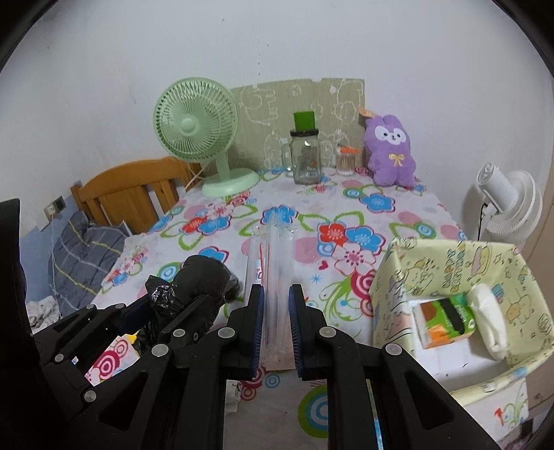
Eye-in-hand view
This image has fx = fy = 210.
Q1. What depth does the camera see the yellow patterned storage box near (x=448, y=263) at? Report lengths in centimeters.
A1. The yellow patterned storage box near (x=448, y=263) appears at a camera distance of 17.2 cm.

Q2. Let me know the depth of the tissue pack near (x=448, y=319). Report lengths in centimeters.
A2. The distance from the camera to the tissue pack near (x=448, y=319) is 15.7 cm.

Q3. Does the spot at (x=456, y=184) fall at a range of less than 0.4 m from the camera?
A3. No.

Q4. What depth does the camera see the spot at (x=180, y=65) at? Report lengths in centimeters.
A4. The camera sees the spot at (x=180, y=65) at a depth of 50.8 cm.

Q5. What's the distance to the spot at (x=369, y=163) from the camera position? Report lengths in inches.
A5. Measured from the camera, the spot at (x=369, y=163) is 20.5 in away.

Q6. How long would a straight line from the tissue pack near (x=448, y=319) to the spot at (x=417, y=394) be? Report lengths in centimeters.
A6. Straight-line distance, the tissue pack near (x=448, y=319) to the spot at (x=417, y=394): 18.2 cm.

